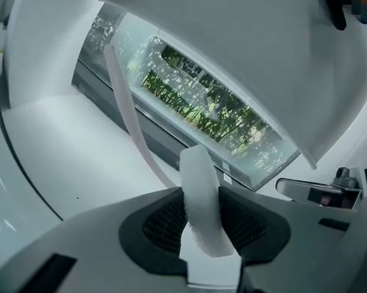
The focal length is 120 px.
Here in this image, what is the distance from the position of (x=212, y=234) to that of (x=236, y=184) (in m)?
0.389

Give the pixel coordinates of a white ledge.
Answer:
(57, 127)

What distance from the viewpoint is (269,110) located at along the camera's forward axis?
0.538 feet

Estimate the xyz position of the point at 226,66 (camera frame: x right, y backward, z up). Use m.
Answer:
(0.064, -0.149, 0.125)

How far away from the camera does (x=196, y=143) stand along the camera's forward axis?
1.521 feet

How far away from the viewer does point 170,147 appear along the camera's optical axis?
353mm

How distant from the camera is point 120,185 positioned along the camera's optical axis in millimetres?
244

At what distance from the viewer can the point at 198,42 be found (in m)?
0.142

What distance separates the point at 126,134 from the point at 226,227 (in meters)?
0.346

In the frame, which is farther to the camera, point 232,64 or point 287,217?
point 232,64

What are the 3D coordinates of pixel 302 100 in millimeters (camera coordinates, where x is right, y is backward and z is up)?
(217, -139, 82)

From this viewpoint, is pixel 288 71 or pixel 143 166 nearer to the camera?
pixel 288 71

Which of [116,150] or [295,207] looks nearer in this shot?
[295,207]

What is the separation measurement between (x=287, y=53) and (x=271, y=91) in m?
0.079

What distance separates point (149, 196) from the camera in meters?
0.082

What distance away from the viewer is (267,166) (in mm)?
493

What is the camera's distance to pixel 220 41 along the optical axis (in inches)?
5.33
